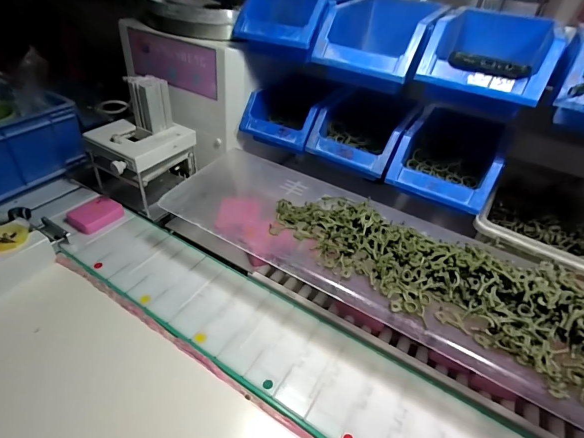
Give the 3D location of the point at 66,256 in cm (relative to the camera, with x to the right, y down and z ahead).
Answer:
(-32.7, 5.4, 47.7)

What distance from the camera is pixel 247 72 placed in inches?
21.25

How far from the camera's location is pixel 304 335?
0.417 meters

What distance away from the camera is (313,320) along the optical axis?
434mm

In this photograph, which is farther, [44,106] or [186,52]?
[44,106]

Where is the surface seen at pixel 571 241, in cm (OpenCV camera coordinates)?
(37.0, 3.0, 47.8)

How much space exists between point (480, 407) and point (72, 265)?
532mm

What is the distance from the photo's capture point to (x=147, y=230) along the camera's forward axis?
53.0cm

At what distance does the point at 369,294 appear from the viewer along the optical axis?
0.359 meters

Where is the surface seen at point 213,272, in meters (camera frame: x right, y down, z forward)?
(-0.111, 0.075, 0.478)

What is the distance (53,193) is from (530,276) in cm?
71.4

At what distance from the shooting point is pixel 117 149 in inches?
20.35

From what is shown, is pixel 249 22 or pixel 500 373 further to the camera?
pixel 249 22

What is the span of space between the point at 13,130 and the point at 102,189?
0.161m

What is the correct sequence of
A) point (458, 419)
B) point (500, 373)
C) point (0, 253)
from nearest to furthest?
point (500, 373), point (458, 419), point (0, 253)

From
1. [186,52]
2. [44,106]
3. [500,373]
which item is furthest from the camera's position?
[44,106]

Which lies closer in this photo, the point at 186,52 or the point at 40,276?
the point at 40,276

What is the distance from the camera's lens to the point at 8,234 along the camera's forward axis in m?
0.440

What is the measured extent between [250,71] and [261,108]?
60 mm

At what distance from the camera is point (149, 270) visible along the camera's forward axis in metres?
0.470

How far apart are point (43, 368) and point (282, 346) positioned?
29.6 cm

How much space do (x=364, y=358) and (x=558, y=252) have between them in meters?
0.252

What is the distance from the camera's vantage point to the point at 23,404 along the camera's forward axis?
1.271 feet
